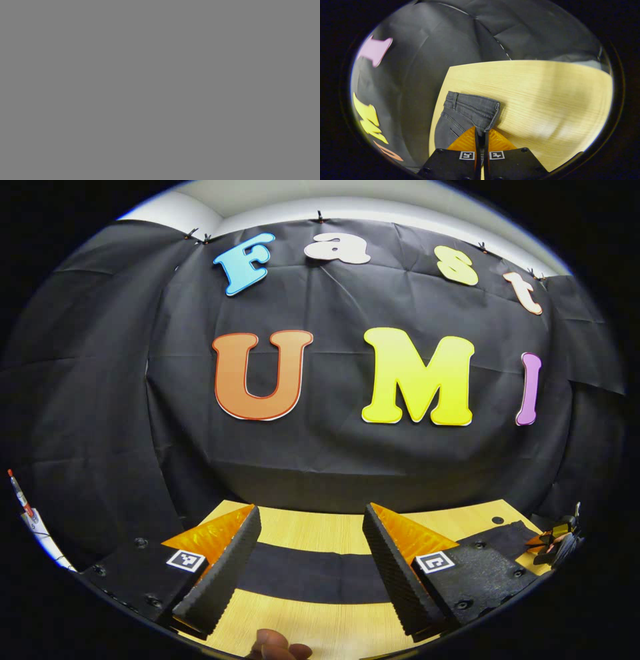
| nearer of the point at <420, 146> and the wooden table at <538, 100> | wooden table at <538, 100> |
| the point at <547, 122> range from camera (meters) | 0.08 |
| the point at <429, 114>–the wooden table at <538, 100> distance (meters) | 0.48 |
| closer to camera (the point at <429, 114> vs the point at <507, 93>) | point at <507, 93> |
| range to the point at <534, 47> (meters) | 0.52 |
